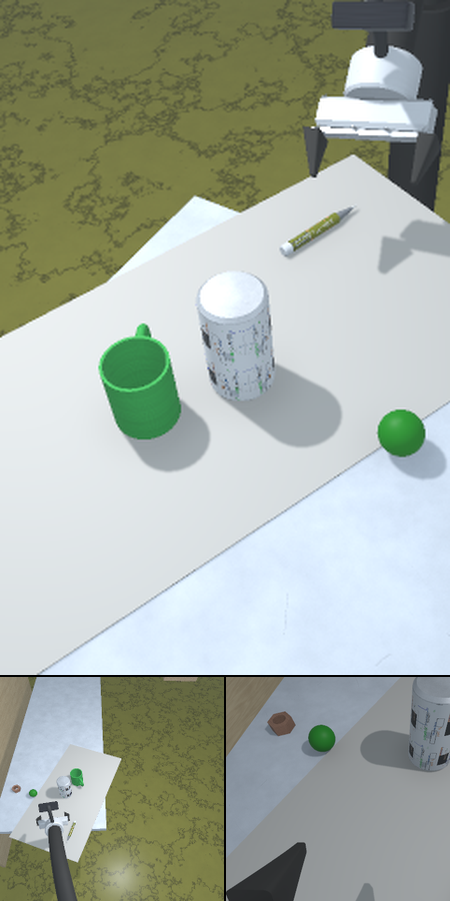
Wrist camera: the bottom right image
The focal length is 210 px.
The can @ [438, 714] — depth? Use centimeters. 21.3
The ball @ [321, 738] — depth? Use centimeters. 33.2
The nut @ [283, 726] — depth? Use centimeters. 39.9
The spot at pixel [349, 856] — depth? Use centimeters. 26.4
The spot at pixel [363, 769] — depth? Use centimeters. 32.8
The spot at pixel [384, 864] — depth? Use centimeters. 24.7
